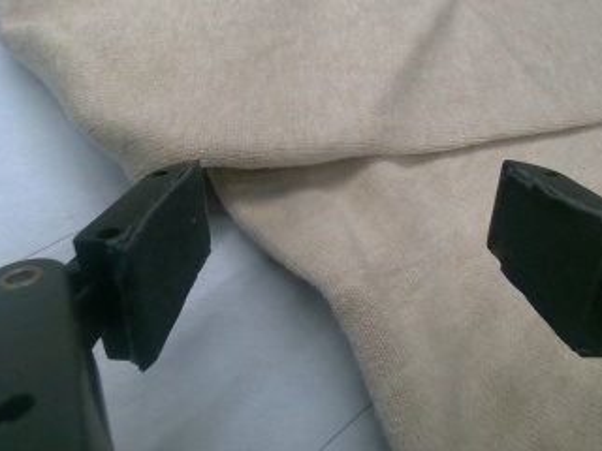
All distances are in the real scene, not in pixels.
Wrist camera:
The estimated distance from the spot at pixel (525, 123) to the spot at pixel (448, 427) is 4.9 inches.
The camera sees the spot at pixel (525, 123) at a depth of 6.4 inches.
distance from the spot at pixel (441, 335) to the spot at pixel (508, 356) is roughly 0.8 inches
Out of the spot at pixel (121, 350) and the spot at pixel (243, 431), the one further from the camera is the spot at pixel (243, 431).
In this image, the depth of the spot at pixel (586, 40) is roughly 7.6 inches.
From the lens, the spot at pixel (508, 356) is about 4.5 inches away.
